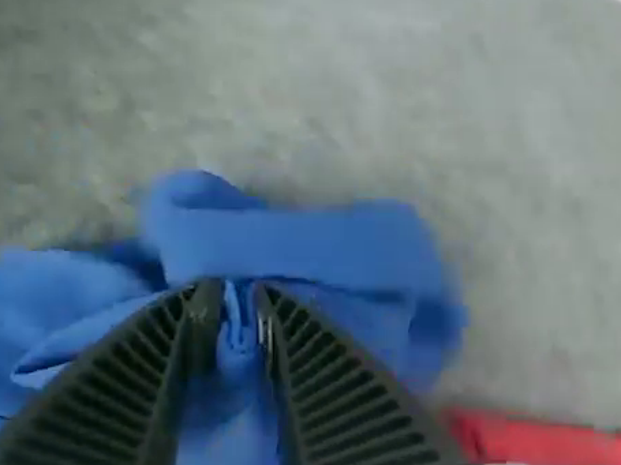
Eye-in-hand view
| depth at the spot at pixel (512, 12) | 36.7 centimetres |
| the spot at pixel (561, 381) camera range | 36.0 centimetres |
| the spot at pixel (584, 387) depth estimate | 36.6 centimetres |
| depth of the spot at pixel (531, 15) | 37.2 centimetres |
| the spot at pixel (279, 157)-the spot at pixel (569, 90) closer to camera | The spot at pixel (279, 157) |
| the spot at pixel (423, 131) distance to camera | 33.8 centimetres |
